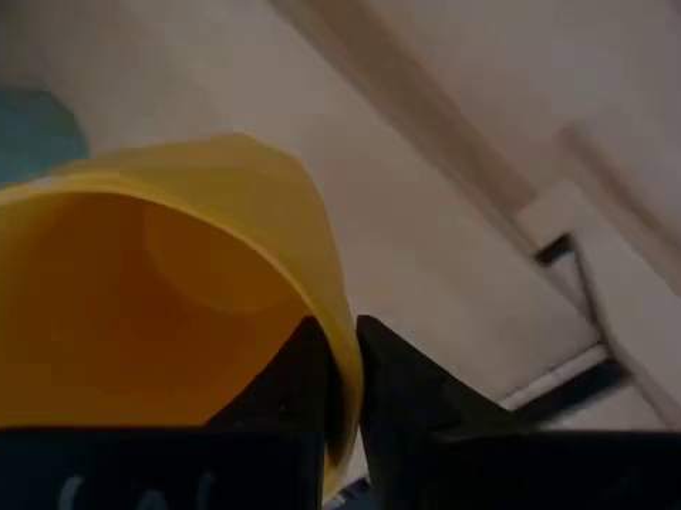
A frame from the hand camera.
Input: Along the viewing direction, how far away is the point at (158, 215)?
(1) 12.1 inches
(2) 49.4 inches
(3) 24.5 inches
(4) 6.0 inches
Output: 4
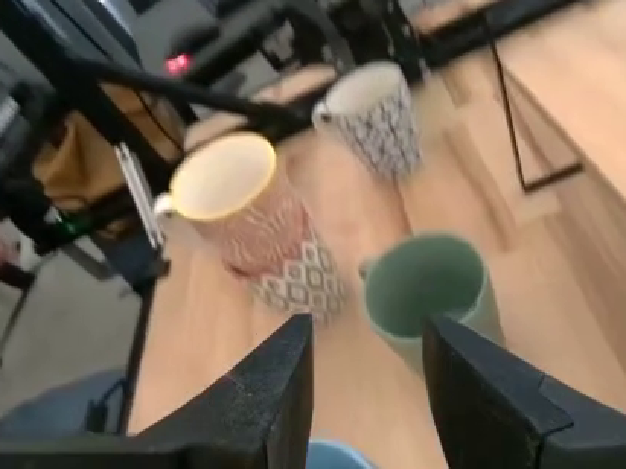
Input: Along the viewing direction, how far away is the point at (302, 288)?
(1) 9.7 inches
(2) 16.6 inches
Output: 2
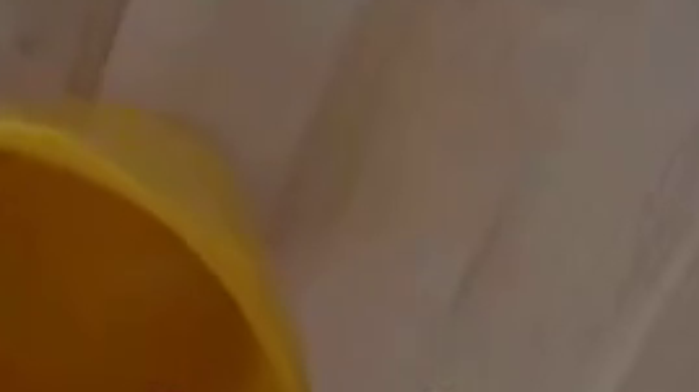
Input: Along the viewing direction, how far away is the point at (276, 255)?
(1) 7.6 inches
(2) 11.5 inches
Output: 1
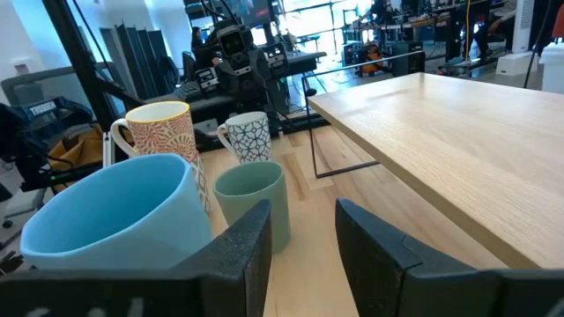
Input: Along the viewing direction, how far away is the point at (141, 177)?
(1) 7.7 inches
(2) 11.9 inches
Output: 1
